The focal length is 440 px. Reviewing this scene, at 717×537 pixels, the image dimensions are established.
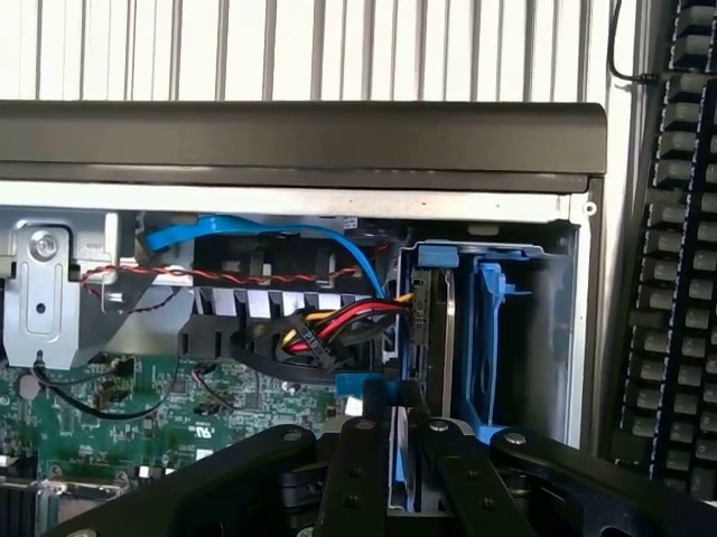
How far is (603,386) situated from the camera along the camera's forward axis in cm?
32.2

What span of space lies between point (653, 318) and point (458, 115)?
0.741 feet

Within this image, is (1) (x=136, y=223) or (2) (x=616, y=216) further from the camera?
(2) (x=616, y=216)

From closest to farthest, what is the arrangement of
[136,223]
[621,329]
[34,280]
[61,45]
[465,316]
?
[136,223], [465,316], [34,280], [621,329], [61,45]

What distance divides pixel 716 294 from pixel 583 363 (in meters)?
0.191

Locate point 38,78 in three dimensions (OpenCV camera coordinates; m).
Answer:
(-0.271, -0.165, 0.370)

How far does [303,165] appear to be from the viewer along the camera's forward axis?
0.562ft

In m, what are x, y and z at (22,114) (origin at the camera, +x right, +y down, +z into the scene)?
(-0.143, -0.068, 0.186)

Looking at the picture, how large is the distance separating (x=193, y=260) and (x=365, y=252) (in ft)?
0.326

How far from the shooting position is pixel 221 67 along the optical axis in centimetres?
35.7

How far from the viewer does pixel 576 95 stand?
332 mm

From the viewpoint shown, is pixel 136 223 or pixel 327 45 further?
pixel 327 45

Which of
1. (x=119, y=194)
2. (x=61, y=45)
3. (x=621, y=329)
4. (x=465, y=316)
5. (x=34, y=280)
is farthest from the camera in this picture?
(x=61, y=45)

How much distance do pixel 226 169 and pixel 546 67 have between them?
0.277 metres

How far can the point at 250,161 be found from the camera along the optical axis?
0.569 ft

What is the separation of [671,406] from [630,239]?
0.382ft

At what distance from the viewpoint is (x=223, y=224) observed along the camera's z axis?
0.184 metres

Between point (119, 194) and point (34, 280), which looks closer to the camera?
point (119, 194)

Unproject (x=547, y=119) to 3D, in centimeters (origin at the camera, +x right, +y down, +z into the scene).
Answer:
(7.1, -5.8, 16.3)

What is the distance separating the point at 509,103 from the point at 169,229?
0.493 ft

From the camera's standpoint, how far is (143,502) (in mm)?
75

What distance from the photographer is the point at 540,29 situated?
33.4 centimetres

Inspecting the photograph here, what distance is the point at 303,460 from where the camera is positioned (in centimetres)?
10.0
